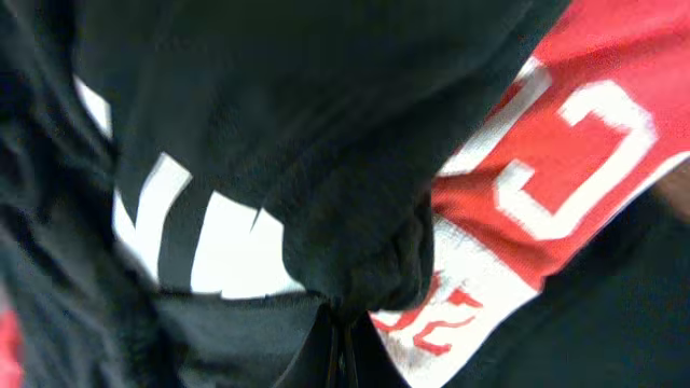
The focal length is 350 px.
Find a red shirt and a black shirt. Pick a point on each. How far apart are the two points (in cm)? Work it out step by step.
Red shirt: at (560, 162), depth ≈ 10.6 cm
Black shirt: at (270, 108), depth ≈ 10.9 cm
Difference across the image ≈ 9.1 cm
Depth difference = 10.9 - 10.6 = 0.3 cm
Distance = √(difference across the image² + depth difference²) = √(9.1² + 0.3²) = 9.1 cm
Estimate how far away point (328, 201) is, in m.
0.106
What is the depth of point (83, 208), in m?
0.145
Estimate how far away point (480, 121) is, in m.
0.108
